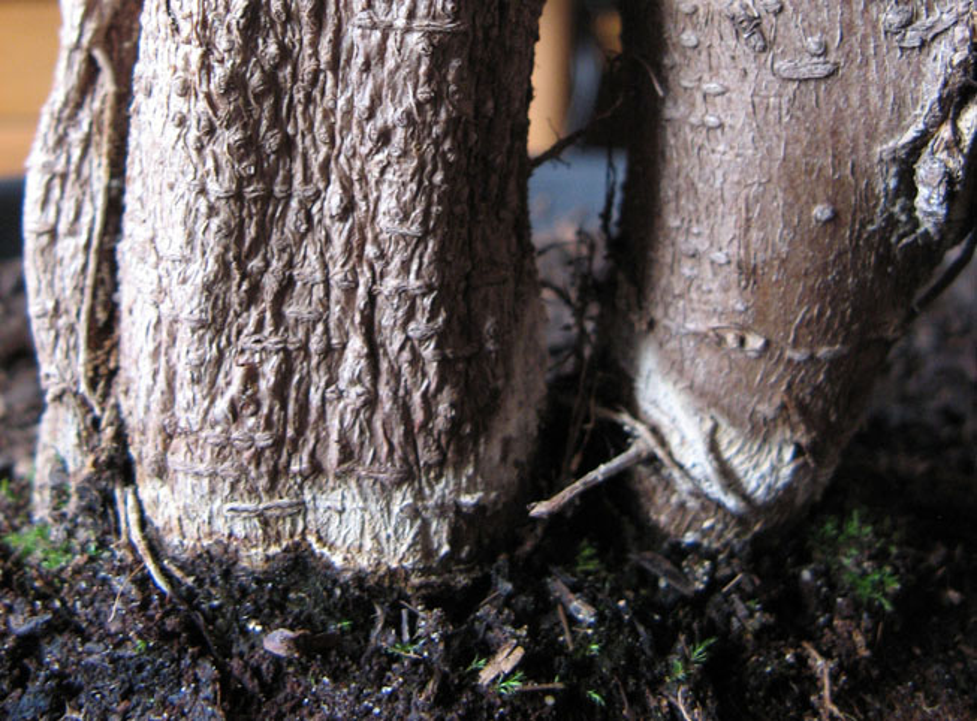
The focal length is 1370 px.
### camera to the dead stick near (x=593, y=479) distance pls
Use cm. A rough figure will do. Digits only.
13

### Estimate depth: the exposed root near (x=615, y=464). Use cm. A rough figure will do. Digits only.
13

